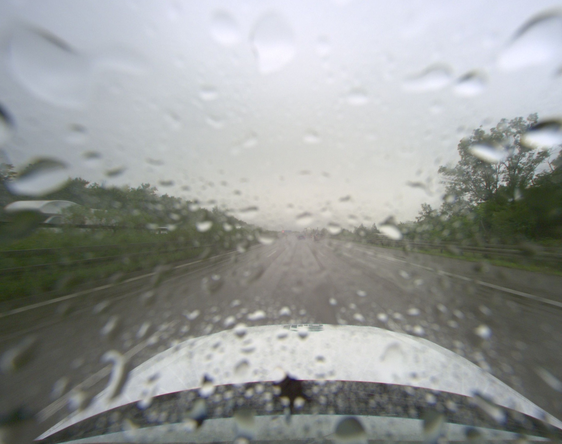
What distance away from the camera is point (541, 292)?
5.51 m

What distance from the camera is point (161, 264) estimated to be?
40.1 ft

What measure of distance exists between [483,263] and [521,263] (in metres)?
1.34

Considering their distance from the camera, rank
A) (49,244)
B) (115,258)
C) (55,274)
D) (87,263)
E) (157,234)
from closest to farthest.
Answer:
(55,274)
(49,244)
(87,263)
(115,258)
(157,234)

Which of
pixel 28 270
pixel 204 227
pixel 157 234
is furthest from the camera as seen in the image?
pixel 204 227

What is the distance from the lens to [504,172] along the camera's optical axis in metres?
38.8

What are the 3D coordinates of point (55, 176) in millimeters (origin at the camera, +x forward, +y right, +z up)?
(34293, -28920, 5650)

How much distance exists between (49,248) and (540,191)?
51.5 m

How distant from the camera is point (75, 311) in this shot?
7741mm

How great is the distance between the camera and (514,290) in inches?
227

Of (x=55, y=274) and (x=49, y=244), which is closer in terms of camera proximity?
(x=55, y=274)

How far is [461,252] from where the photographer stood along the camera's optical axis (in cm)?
1372

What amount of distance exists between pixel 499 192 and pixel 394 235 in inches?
736

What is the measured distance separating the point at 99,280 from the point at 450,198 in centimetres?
4732

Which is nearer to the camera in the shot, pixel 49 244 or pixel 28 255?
pixel 28 255

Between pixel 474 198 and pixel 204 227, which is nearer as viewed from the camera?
pixel 204 227

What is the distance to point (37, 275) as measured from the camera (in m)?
6.90

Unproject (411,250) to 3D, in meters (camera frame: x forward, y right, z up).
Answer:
(19.05, 10.66, -2.29)

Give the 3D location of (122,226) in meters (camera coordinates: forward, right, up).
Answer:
(13.20, -8.05, -0.27)

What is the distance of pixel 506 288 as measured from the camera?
600 cm

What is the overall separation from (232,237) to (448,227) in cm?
2108

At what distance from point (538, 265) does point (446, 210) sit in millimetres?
34764

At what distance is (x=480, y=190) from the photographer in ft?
112
